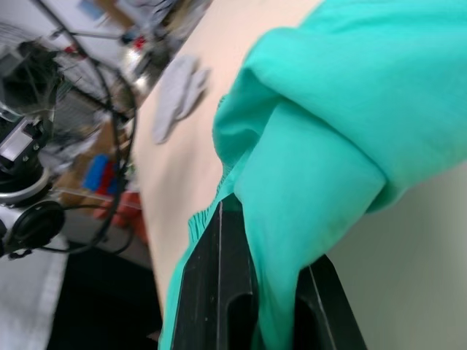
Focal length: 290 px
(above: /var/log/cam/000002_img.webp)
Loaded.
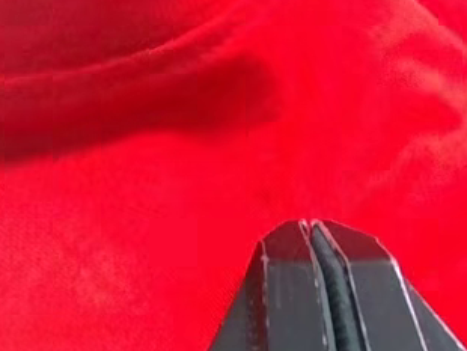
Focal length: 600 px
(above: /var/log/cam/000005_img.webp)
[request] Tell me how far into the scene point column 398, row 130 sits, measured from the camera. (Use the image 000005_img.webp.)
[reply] approximately 0.109 meters
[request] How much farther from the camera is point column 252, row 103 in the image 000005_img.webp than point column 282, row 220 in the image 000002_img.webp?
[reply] 0.047 meters
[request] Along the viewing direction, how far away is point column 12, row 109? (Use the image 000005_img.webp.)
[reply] approximately 0.099 meters
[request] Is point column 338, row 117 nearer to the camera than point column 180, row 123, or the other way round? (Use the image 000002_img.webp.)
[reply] point column 338, row 117
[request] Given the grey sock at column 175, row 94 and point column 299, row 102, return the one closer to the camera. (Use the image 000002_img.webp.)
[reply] point column 299, row 102
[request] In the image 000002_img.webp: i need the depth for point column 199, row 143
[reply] approximately 0.372 meters
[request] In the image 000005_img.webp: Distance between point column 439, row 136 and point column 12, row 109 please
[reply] approximately 0.075 meters
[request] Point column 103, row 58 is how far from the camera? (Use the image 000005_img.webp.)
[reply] approximately 0.100 meters
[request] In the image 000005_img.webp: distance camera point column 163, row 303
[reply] approximately 0.097 meters
